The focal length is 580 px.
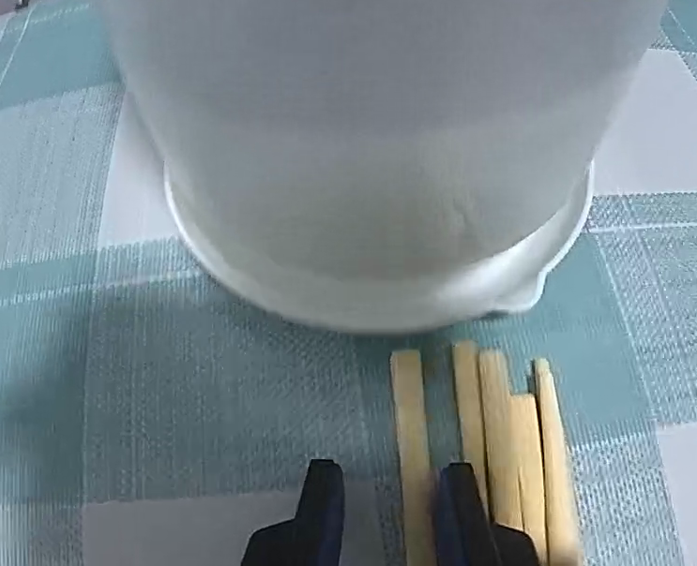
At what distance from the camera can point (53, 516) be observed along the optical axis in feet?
0.408

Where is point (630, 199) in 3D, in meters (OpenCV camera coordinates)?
(0.089, -0.029, 0.168)

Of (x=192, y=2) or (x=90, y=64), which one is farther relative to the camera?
(x=90, y=64)

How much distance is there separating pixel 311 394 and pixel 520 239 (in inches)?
2.46

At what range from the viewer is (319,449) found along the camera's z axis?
133mm

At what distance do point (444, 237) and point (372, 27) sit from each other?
57 millimetres

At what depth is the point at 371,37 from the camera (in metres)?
0.066

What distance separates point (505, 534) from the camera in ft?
0.300

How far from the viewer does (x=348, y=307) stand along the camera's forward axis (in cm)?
13.8

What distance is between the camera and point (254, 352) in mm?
145

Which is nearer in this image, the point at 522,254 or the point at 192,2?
the point at 192,2

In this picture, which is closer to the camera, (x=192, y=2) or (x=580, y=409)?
(x=192, y=2)

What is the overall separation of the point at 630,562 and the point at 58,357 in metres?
0.159

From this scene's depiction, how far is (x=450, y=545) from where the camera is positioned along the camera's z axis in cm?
9.4

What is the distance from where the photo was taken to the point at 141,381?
142 mm

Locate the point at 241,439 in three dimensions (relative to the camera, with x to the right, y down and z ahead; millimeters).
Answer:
(-26, 37, 135)

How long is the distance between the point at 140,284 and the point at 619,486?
0.139 metres
